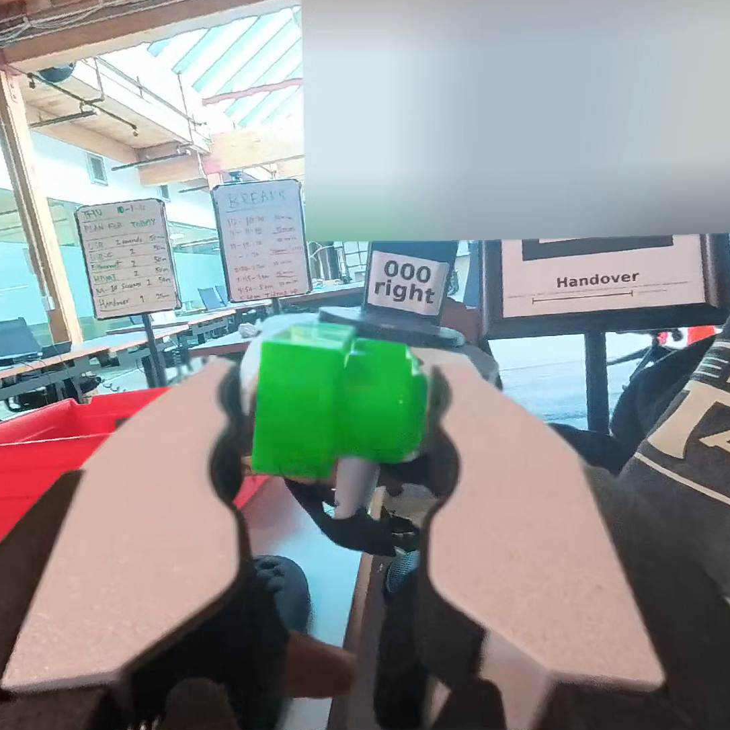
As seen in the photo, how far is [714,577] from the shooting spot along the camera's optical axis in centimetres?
20.9

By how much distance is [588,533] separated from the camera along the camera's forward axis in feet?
0.260

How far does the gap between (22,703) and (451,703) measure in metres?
0.047

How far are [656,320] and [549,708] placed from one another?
0.595m

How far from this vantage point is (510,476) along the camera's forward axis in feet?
0.293

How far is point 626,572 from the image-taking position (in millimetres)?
73

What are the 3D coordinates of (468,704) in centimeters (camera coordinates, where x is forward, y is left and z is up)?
(5.6, -1.1, -3.7)

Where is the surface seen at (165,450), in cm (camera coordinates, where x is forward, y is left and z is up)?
(9.3, 3.5, -1.6)

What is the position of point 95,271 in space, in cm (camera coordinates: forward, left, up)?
(156.0, 78.6, 25.5)

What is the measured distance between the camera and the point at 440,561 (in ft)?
0.242

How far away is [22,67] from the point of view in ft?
14.115

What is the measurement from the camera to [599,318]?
0.596m

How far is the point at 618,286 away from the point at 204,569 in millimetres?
610

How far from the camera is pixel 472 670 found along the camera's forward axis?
0.068 metres

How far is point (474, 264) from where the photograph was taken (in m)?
2.704
